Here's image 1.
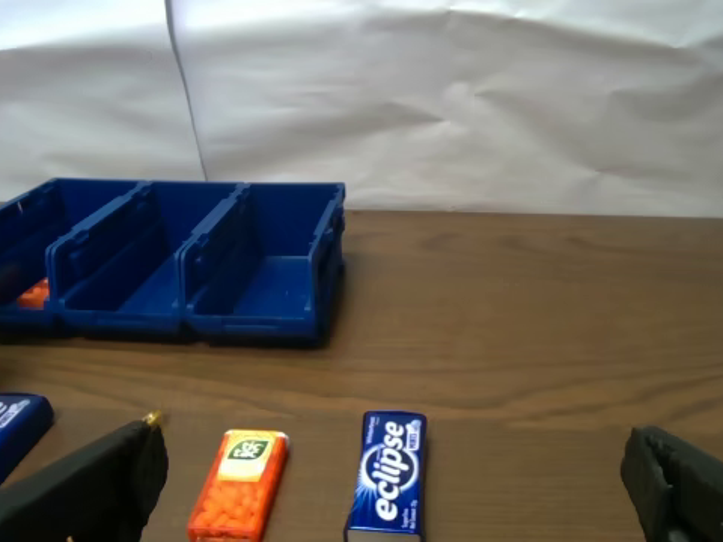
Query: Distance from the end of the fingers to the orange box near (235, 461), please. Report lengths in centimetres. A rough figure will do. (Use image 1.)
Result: Close to 21 cm.
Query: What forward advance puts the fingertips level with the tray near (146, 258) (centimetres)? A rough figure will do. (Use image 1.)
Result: It's 34 cm.
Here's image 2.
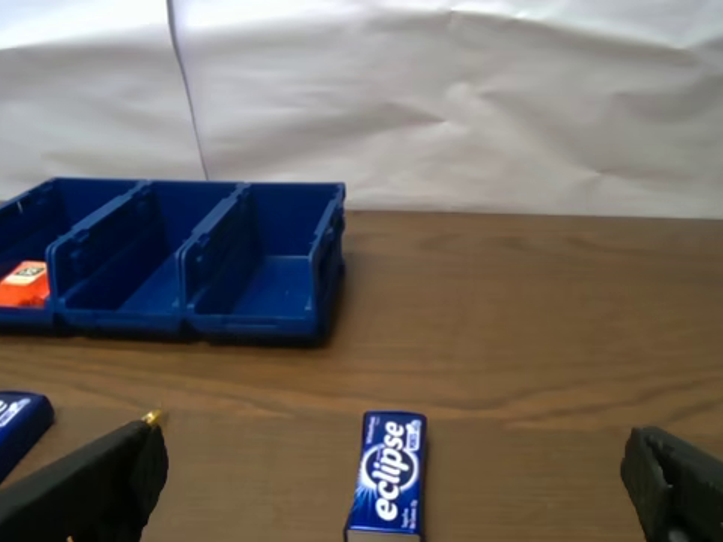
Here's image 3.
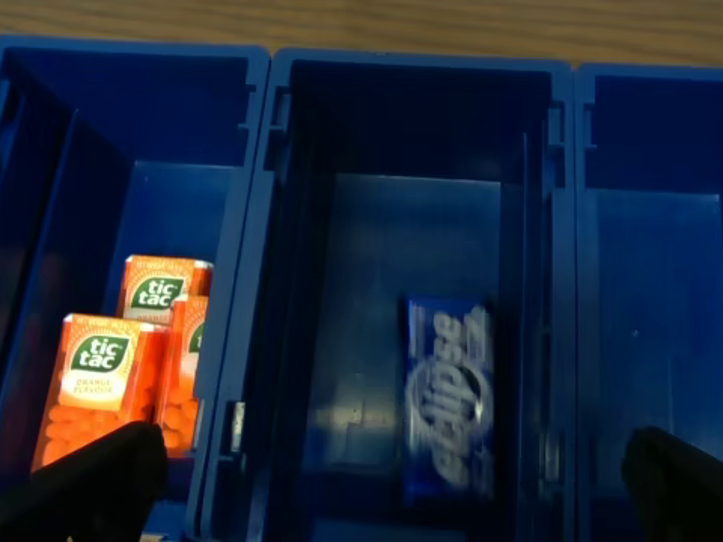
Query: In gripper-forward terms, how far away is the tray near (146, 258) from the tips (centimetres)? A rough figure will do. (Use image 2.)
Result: About 34 cm along the axis.
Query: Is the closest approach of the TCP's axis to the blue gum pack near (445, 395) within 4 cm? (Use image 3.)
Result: Nope
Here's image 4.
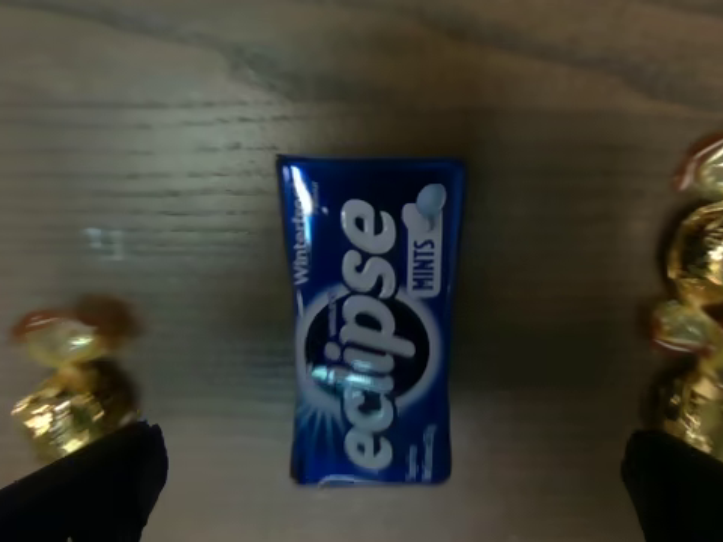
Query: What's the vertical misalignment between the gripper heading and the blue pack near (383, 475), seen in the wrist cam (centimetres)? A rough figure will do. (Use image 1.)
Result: Just 13 cm down.
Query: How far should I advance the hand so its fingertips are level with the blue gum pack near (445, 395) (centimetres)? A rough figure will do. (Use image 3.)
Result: Roughly 7 cm.
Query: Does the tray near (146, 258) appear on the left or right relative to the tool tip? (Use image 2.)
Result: Left.
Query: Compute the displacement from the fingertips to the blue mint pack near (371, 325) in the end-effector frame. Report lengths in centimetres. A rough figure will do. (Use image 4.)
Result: 1 cm to the left, 2 cm up and 1 cm forward to reach the blue mint pack near (371, 325).
